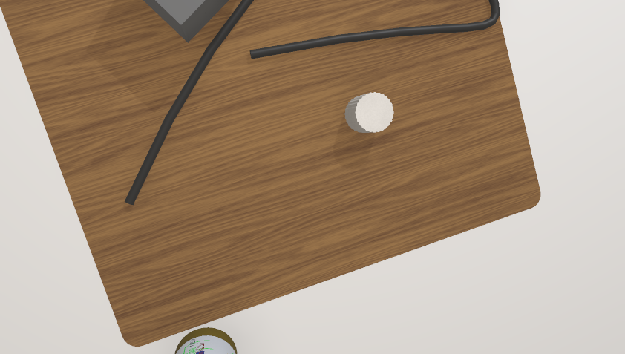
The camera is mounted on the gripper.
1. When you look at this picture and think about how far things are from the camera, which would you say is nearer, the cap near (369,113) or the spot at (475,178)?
cap near (369,113)
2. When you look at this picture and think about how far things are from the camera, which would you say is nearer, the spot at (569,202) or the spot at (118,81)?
spot at (118,81)
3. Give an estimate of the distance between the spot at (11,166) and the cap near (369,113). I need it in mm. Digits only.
239
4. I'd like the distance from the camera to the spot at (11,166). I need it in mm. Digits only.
323
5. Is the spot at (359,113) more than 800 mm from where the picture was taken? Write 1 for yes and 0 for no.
0
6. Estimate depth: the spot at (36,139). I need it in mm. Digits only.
324
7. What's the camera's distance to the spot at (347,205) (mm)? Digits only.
366
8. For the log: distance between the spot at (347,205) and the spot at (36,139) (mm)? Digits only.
217
